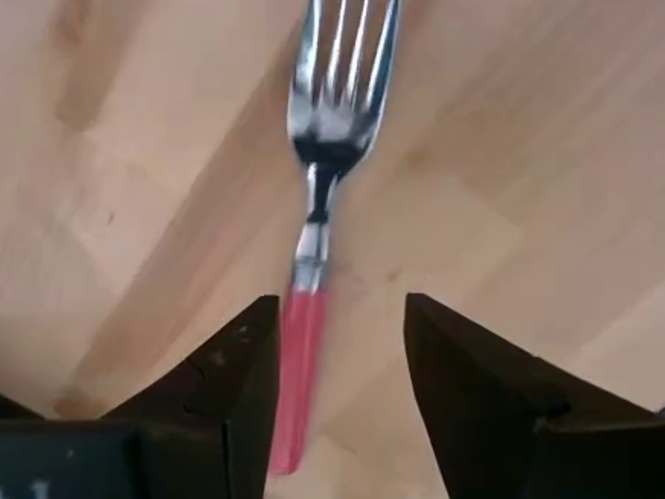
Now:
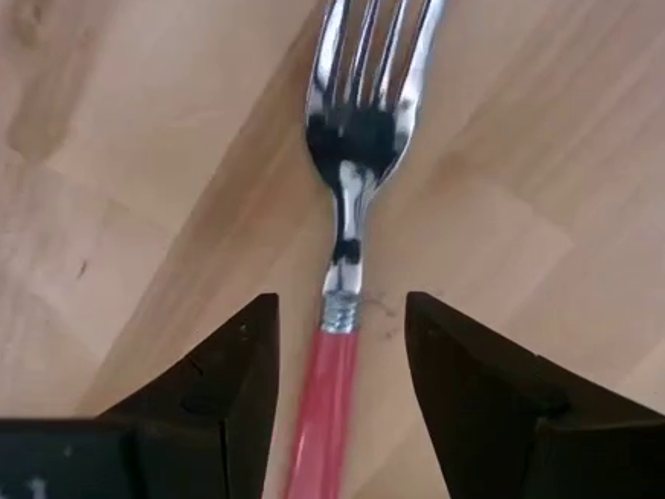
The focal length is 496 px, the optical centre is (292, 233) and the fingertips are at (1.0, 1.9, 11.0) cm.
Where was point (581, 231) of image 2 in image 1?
[534, 226]
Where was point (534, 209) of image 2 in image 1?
[489, 204]
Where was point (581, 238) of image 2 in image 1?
[534, 233]
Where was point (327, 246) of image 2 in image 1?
[301, 218]
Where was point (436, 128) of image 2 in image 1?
[401, 127]
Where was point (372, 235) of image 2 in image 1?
[341, 212]
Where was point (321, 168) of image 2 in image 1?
[300, 154]
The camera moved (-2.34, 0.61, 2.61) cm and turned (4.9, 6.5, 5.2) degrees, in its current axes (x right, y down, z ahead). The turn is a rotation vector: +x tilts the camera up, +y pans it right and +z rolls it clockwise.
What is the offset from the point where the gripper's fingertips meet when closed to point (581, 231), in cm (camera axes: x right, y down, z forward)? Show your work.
Match in image 1: (534, 226)
Lens distortion: small
Without the rotation = (534, 226) rotated by (-4.9, -6.5, -5.2) degrees = (468, 249)
Disparity in x = 468 - 581 = -113 px
Pixels from centre = 468 - 292 = 176 px
Depth = (focal length × move right - pixels from centre × move ahead) / disparity = (496 × (-2.34) - 176 × 2.61) / (-113) = (-1160.64 - 459.36) / (-113) = -1620 / (-113) = 14.3 cm
Right of the camera = (x - centre x) × depth / focal length = (581 - 292) × 14.3 / 496 = 8.3 cm
Down from the camera = (y - centre y) × depth / focal length = (231 - 233) × 14.3 / 496 = -0.1 cm
Offset = (right, down, depth) - fingertips = (8.3, -0.1, 14.3) - (1.0, 1.9, 11.0) = (7.3, -2.0, 3.3) cm
Between the fingers? no
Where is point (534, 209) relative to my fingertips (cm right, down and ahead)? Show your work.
Match in image 1: (489, 204)
Lens distortion: small
Without the rotation = (489, 204) rotated by (-4.9, -6.5, -5.2) degrees = (425, 232)
Disparity in x = 425 - 534 = -109 px
Pixels from centre = 425 - 292 = 133 px
Depth = (focal length × move right - pixels from centre × move ahead) / disparity = (496 × (-2.34) - 133 × 2.61) / (-109) = (-1160.64 - 347.13) / (-109) = -1507.77 / (-109) = 13.8 cm
Right of the camera = (x - centre x) × depth / focal length = (534 - 292) × 13.8 / 496 = 6.7 cm
Down from the camera = (y - centre y) × depth / focal length = (209 - 233) × 13.8 / 496 = -0.7 cm
Offset = (right, down, depth) - fingertips = (6.7, -0.7, 13.8) - (1.0, 1.9, 11.0) = (5.7, -2.6, 2.8) cm
Between the fingers? no
